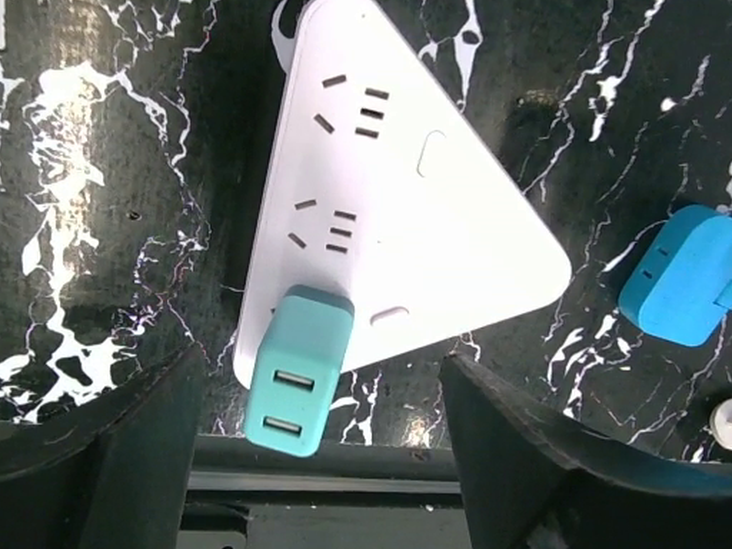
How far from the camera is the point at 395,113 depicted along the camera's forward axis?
18.1 cm

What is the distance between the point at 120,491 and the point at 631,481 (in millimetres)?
71

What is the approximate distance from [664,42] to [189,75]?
7.44 inches

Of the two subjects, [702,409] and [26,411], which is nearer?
[26,411]

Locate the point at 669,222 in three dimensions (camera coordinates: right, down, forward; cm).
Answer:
(14.5, -2.5, 27.3)

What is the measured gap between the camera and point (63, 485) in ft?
0.209

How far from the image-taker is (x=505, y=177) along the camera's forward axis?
0.633 feet

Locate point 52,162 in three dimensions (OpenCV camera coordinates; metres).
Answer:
(-0.114, -0.041, 0.195)

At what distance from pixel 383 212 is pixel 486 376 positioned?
8.9 cm

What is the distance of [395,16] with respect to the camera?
0.666ft

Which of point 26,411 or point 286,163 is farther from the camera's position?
point 26,411

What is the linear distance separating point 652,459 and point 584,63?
0.192m

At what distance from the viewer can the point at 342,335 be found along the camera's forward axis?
182mm

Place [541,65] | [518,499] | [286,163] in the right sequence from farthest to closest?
[541,65]
[286,163]
[518,499]

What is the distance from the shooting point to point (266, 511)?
296mm

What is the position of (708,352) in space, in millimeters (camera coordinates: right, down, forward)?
(194, 44, 324)

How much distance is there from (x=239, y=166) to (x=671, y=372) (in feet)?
0.875

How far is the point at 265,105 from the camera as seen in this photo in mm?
205

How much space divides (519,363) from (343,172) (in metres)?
0.159

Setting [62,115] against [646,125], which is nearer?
[62,115]

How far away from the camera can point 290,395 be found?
170 millimetres

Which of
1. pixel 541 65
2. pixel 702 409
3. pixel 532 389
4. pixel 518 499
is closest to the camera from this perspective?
pixel 518 499

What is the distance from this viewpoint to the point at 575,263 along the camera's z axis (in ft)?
0.894
